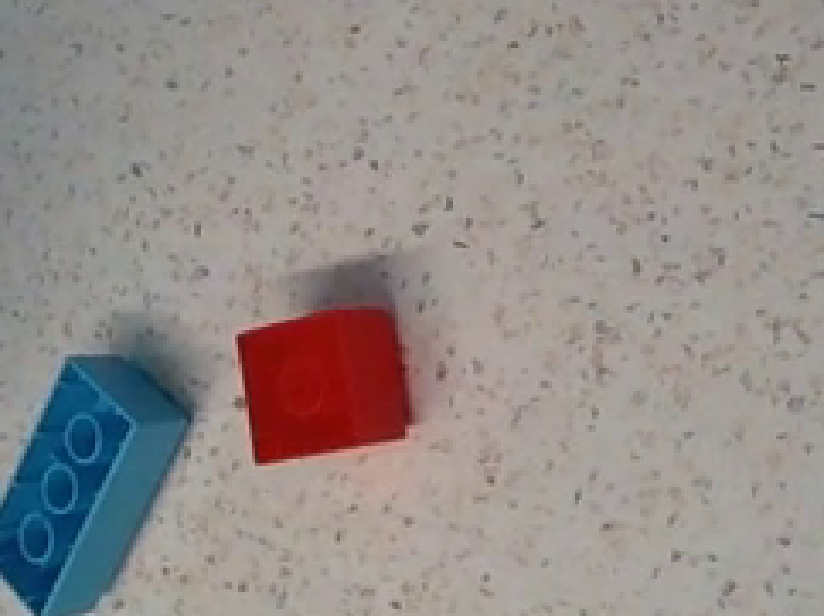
Query: Going by the photo, to move the light blue lego located at (83,484) to where the red lego located at (321,382) is, would you go right or left?
A. right
B. left
Result: A
Query: The light blue lego located at (83,484) won't move. To reach it, does the red lego located at (321,382) go up or down in the image?
A. up
B. down
Result: B
Query: With an aperture of 24 mm, is the gripper too narrow for the red lego located at (321,382)?
A. No
B. Yes
Result: B
